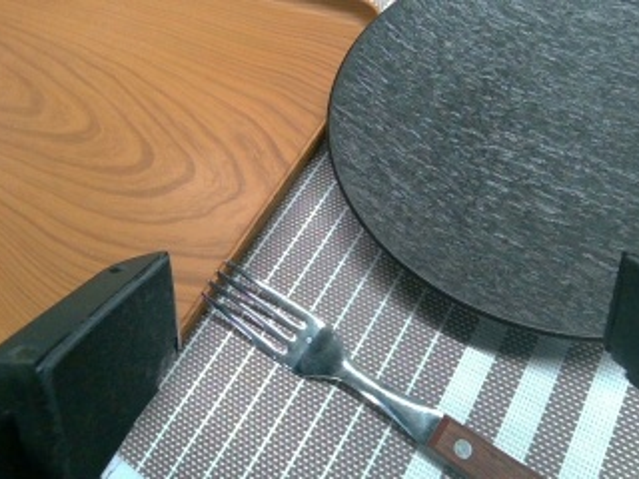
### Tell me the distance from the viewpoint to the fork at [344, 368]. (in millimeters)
171

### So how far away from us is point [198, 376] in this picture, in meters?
0.183

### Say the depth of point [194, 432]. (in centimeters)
17.3

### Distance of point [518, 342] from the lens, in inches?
6.5

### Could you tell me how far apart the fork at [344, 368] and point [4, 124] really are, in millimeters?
249

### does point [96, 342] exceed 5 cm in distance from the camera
Yes

